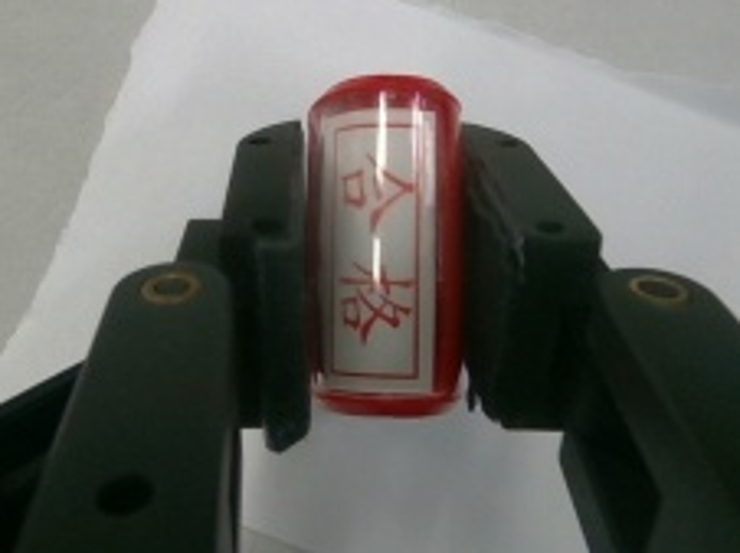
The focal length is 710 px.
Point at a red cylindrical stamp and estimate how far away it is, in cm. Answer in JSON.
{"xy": [381, 122], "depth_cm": 10.1}
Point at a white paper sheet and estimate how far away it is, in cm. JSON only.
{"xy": [427, 502], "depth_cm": 13.1}
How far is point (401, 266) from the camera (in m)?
0.10
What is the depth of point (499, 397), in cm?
9.0
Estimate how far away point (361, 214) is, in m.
0.10
